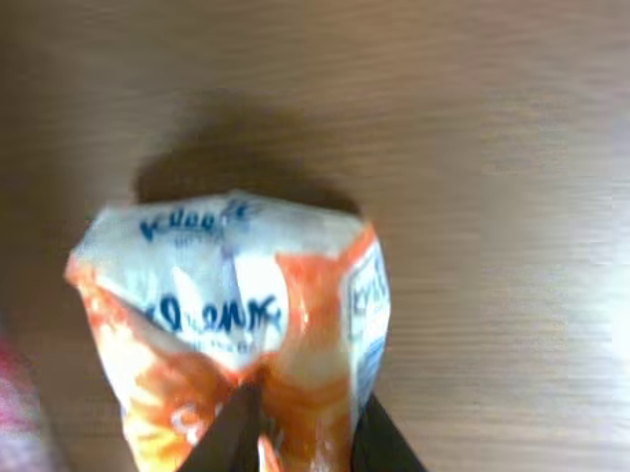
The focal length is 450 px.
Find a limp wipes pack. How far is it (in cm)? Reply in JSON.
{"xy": [229, 282], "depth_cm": 7.7}
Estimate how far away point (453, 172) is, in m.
0.077
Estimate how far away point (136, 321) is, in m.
0.082
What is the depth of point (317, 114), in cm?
7.7
